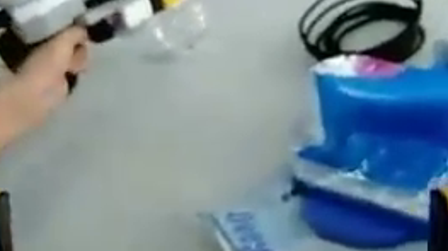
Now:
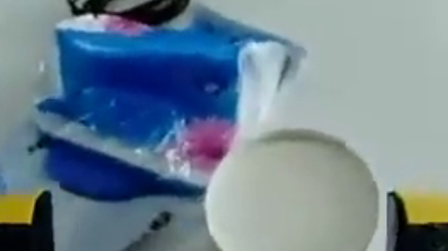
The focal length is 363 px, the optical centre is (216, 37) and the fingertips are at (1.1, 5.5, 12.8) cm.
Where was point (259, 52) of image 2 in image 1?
out of view
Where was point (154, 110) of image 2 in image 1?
[428, 157]
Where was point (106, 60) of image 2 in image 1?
[374, 106]
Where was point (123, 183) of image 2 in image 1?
[389, 231]
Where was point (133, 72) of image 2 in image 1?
[403, 118]
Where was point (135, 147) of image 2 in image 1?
[412, 197]
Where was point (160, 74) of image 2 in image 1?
[432, 118]
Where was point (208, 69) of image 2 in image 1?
out of view
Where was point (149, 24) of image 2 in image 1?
[396, 63]
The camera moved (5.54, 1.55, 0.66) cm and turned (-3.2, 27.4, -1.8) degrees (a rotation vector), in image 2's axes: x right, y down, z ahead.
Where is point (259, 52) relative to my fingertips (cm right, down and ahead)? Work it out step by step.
Match in image 1: out of view, so can't triangulate
Depth ~ 17.8 cm
Right of the camera = (x - centre x) * depth / focal length = (259 - 216) * 17.8 / 363 = 2.1 cm
Down from the camera = (y - centre y) * depth / focal length = (52 - 37) * 17.8 / 363 = 0.7 cm
From the fingertips = (right, down, depth) - fingertips = (2.1, 0.7, 17.8) - (1.1, 5.5, 12.8) = (1.0, -4.8, 5.0) cm
Between the fingers? no
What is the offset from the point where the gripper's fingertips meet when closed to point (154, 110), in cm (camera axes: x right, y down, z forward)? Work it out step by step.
Match in image 1: (428, 157)
Lens distortion: too large to triangulate
Depth ~ 19.0 cm
Right of the camera = (x - centre x) * depth / focal length = (154 - 216) * 19.0 / 363 = -3.2 cm
Down from the camera = (y - centre y) * depth / focal length = (110 - 37) * 19.0 / 363 = 3.8 cm
From the fingertips = (right, down, depth) - fingertips = (-3.2, 3.8, 19.0) - (1.1, 5.5, 12.8) = (-4.3, -1.7, 6.2) cm
Between the fingers? no
